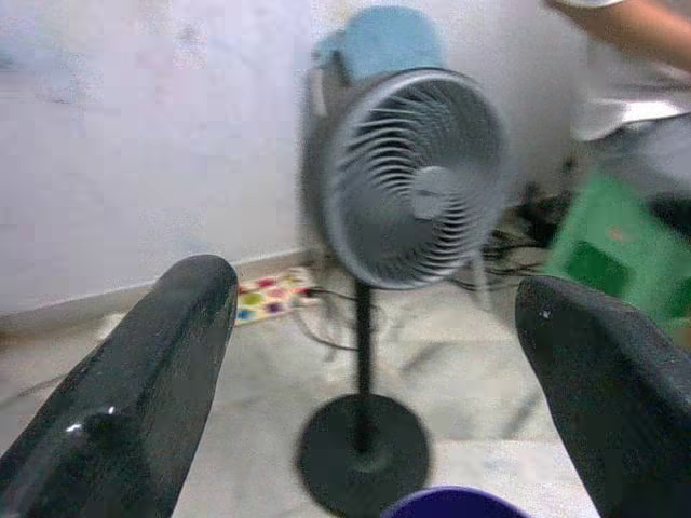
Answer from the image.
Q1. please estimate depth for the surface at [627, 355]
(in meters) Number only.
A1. 0.067

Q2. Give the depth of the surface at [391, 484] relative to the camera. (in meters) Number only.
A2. 0.854

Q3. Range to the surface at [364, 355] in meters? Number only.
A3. 0.762

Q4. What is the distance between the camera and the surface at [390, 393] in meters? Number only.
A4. 1.034

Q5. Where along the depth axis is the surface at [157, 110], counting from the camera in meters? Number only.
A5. 1.056

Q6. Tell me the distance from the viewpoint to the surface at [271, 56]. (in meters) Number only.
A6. 1.105

